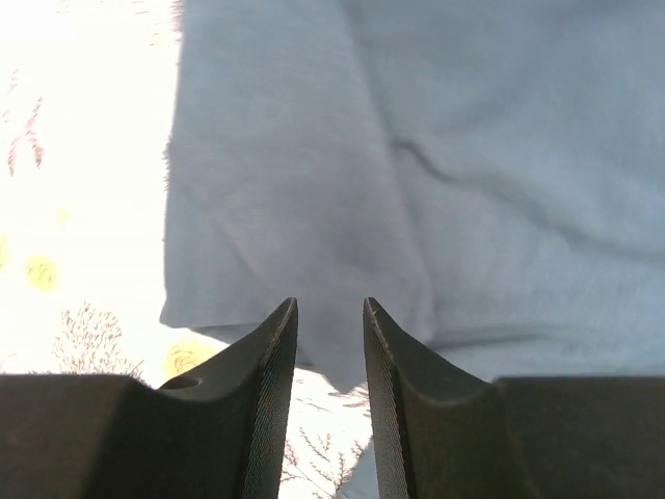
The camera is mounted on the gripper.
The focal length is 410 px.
| depth to the large slate-blue collared cloth t-shirt near 468,157 (centimetres) | 19 |
| Distance (the large slate-blue collared cloth t-shirt near 468,157, the surface at 94,282) (centimetres) | 22 |
| range the surface at 409,277 to the surface at 181,74 (centimetres) | 16 |
